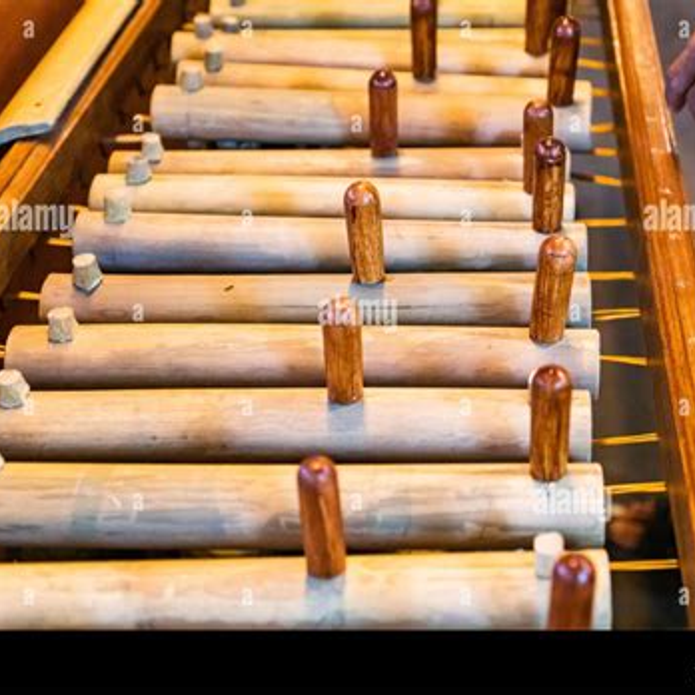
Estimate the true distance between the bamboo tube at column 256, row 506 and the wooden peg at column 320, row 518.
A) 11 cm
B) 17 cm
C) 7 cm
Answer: A) 11 cm
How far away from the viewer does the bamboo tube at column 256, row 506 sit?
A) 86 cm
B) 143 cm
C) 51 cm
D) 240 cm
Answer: B) 143 cm
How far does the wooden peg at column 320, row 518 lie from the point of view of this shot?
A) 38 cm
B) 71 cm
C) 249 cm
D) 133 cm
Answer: D) 133 cm
